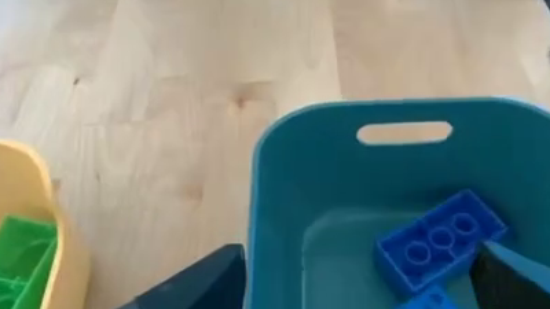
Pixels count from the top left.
Report the distance the teal bin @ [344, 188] lies ahead of the fingertips along the gripper's heading. (Unit: mm) Format: JSON
Answer: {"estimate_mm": 135}
